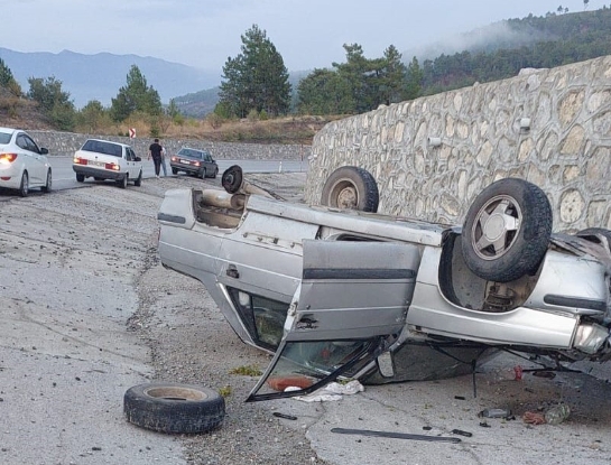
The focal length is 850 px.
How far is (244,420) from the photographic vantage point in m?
6.20

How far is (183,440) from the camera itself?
5.68m

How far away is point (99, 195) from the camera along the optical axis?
2431 centimetres

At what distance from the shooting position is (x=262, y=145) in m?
77.7

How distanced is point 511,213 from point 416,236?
0.76m

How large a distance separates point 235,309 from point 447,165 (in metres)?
6.93

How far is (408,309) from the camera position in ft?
21.9

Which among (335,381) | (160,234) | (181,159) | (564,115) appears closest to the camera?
(335,381)

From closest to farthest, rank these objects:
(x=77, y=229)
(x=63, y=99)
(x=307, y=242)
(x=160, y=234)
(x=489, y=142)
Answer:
(x=307, y=242)
(x=160, y=234)
(x=489, y=142)
(x=77, y=229)
(x=63, y=99)

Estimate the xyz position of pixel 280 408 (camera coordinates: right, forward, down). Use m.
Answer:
(-0.19, 6.54, 1.34)

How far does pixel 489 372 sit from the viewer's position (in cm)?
816

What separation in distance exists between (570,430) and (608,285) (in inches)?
45.2

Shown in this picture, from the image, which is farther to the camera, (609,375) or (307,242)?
(609,375)

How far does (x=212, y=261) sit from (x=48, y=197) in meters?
13.6

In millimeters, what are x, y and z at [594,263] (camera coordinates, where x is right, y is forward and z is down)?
(2113, 6211, 229)

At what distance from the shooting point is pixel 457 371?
7774 millimetres

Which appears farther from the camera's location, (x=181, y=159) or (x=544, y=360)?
(x=181, y=159)

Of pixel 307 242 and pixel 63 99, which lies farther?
pixel 63 99

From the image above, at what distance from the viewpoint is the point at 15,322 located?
8.25 metres

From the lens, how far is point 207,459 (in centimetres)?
537

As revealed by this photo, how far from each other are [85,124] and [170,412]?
2631 inches

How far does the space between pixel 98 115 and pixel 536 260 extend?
69.4 meters

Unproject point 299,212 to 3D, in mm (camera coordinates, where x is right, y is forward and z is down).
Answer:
(-49, 7449, -176)
